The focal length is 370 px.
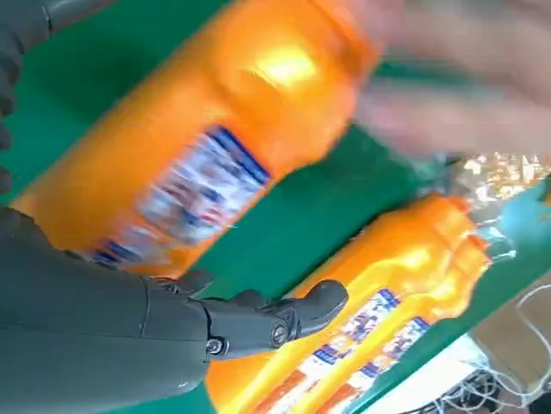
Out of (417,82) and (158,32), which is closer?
(158,32)

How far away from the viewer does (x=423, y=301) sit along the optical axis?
0.357 metres

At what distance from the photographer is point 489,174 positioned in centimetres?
37.0

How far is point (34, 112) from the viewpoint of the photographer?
0.544ft

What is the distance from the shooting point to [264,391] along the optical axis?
31.1 centimetres

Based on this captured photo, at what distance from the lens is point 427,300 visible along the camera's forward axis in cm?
35.7

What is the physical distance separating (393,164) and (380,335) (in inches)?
6.66

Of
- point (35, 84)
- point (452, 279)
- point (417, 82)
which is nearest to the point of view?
point (35, 84)

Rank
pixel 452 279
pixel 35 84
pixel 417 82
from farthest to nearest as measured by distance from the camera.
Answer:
pixel 452 279 > pixel 417 82 > pixel 35 84

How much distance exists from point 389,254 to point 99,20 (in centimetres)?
24.7

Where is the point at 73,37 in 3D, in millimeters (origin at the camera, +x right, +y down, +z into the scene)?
(-87, -73, 156)

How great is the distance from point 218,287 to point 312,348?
9.3cm

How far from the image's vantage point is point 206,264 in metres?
0.276

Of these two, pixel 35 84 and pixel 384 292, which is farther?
pixel 384 292

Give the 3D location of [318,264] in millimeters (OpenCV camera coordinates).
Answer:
(39, 52, 342)

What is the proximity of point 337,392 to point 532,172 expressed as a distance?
307 mm

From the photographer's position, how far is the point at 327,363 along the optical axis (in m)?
0.323

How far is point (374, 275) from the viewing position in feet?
0.975

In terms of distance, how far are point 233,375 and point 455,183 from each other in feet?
0.869

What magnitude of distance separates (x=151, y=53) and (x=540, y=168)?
40.7 centimetres

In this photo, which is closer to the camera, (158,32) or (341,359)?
(158,32)

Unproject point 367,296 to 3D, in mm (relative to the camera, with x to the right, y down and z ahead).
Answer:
(73, 71, 300)

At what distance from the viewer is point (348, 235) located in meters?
0.335
